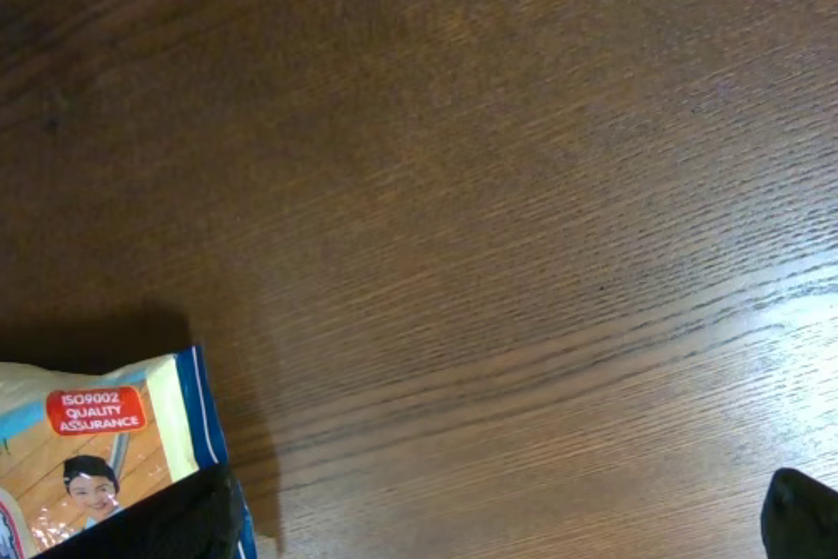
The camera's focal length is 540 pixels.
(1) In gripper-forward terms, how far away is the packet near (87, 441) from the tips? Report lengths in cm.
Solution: About 8 cm
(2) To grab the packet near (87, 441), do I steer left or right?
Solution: Left
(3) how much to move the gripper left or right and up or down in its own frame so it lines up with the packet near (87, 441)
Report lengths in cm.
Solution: 15 cm left / 6 cm down
